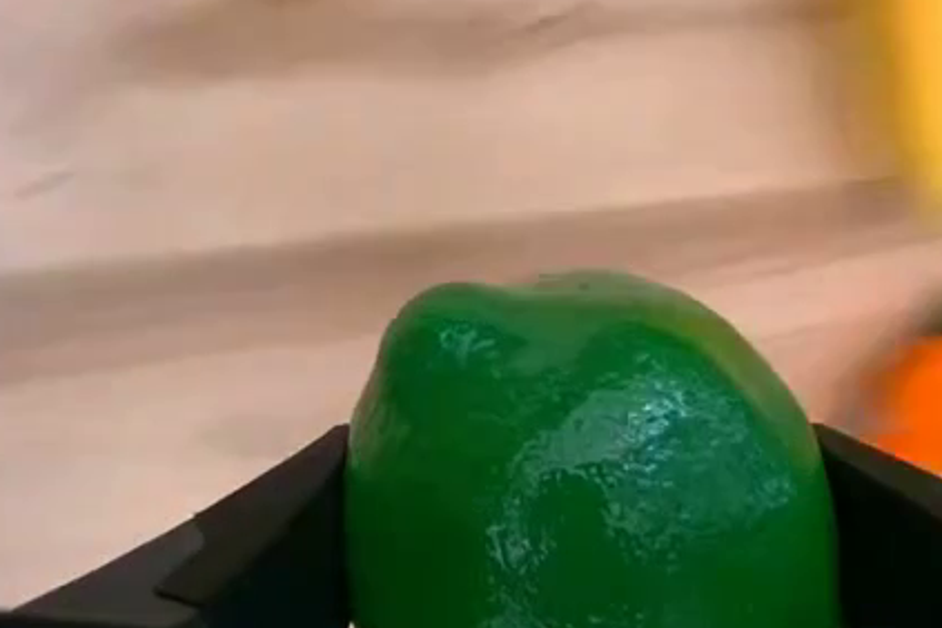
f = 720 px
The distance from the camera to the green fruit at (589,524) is 2.8 inches.
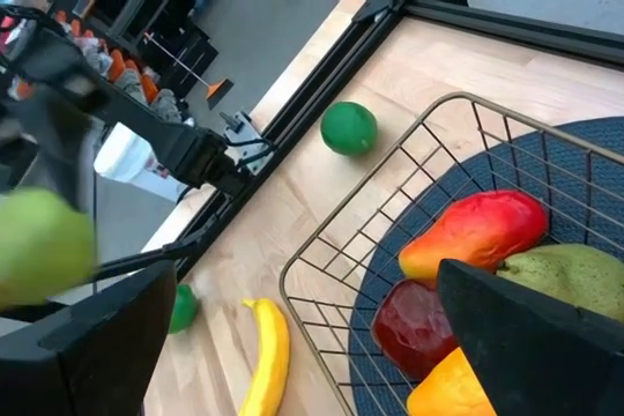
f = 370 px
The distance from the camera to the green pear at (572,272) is 9.2 inches.
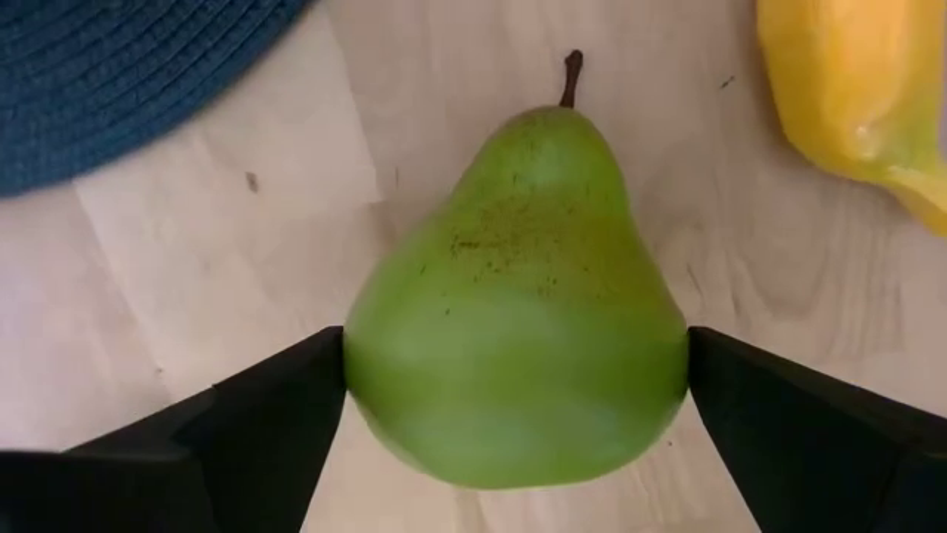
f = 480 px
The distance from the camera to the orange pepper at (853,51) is 3.8 inches.
